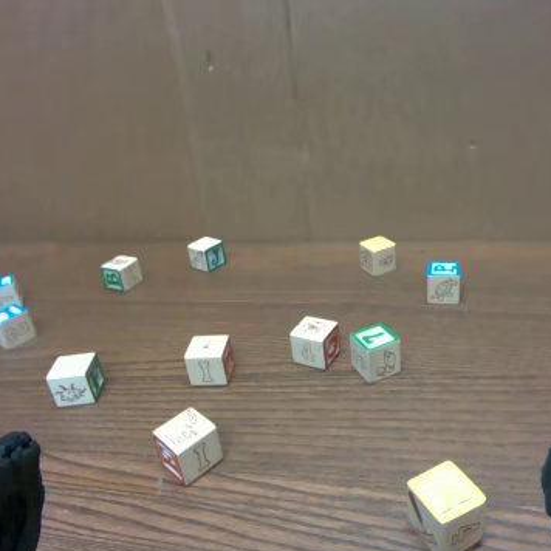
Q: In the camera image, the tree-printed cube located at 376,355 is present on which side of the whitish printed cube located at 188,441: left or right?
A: Right.
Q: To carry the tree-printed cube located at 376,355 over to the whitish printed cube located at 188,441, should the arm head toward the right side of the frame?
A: No.
